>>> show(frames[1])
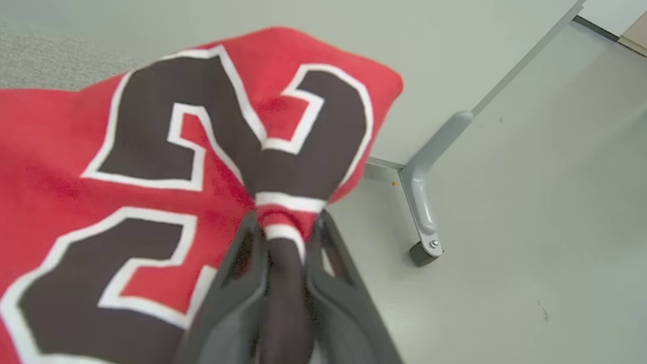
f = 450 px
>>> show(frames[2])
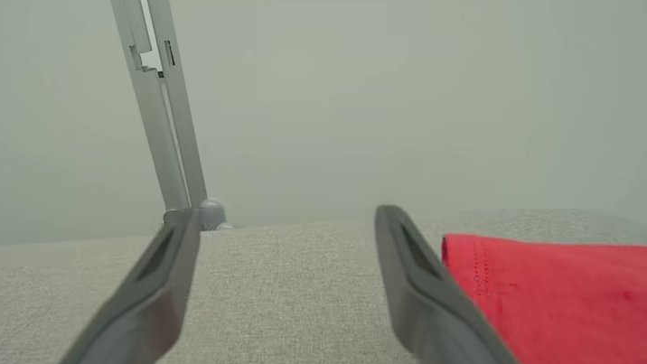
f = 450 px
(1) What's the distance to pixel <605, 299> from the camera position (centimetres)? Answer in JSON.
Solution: {"answer_cm": 19.3}
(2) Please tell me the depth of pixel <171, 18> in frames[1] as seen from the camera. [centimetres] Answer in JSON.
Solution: {"answer_cm": 60.5}
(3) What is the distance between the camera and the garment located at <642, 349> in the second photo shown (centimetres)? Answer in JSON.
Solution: {"answer_cm": 17.6}
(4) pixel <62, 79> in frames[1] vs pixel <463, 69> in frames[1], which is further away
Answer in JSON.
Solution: {"answer": "pixel <463, 69> in frames[1]"}
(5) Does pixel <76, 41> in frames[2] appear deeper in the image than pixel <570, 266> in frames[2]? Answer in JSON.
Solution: {"answer": true}
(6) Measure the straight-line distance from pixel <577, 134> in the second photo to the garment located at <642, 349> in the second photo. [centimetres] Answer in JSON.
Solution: {"answer_cm": 59.8}
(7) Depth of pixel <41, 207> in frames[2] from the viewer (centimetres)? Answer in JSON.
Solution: {"answer_cm": 69.8}
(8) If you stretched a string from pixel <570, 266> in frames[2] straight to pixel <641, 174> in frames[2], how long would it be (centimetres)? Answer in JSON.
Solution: {"answer_cm": 65.0}
